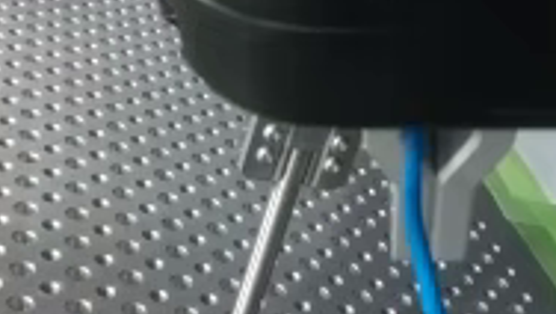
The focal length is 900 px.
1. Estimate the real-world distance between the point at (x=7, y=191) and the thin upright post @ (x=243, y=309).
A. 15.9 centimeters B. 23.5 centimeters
A.
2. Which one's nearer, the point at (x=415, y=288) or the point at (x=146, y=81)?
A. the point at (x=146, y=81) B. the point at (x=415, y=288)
B.
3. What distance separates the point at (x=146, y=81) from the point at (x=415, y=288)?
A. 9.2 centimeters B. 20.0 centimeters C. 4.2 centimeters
B.
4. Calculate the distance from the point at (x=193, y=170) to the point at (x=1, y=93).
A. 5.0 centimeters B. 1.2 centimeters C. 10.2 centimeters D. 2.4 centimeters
C.
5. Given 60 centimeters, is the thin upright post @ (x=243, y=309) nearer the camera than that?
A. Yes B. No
A.
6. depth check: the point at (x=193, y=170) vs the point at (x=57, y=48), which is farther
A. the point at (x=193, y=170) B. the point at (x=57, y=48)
B.
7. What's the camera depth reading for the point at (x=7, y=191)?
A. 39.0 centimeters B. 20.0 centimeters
A.
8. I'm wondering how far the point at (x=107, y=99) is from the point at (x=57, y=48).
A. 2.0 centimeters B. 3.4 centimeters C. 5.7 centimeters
C.
